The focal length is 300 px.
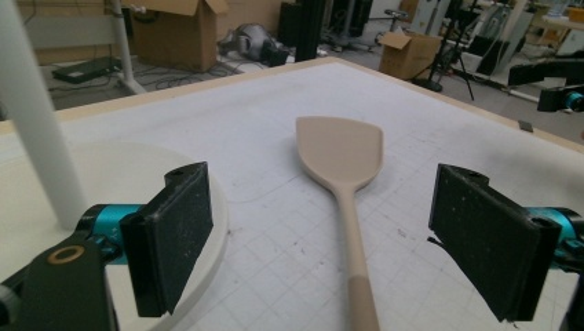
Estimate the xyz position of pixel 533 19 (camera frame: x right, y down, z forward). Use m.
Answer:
(2.608, -1.571, 3.205)

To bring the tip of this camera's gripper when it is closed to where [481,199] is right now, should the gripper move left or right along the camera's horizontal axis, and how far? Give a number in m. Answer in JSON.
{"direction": "right", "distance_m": 0.040}

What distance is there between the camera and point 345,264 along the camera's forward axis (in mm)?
225

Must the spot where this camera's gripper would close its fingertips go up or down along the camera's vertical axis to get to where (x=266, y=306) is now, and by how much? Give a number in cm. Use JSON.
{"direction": "down", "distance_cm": 8.3}

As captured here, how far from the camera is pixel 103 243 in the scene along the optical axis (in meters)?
0.071

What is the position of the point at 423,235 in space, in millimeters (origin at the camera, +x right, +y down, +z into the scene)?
(115, 61, 261)

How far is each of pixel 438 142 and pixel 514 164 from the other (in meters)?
0.097

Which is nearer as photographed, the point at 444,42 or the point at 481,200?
the point at 481,200

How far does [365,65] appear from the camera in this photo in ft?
10.052

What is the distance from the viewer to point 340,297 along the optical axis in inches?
7.99

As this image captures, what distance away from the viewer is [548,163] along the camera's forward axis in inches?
16.05

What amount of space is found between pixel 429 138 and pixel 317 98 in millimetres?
178

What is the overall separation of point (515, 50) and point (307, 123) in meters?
4.038

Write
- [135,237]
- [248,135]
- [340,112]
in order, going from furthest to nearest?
[340,112]
[248,135]
[135,237]

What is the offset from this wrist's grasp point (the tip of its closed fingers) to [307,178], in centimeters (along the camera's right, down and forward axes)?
(0.6, 0.6, 19.3)

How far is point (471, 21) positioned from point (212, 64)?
2.990m

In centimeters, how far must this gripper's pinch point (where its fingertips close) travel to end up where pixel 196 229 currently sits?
4.7

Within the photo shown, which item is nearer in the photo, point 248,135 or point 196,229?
point 196,229

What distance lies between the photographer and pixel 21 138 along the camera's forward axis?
163 mm

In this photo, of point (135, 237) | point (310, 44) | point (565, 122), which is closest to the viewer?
point (135, 237)

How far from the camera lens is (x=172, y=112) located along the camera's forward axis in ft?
1.252

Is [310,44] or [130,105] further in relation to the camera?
[310,44]

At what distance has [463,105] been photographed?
1.839ft

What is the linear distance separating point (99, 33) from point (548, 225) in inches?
79.97

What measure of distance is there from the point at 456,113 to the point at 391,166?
0.252 metres

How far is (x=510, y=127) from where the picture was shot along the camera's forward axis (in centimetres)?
49.5

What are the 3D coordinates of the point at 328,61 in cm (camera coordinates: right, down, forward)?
(8.7, -24.9, 71.4)
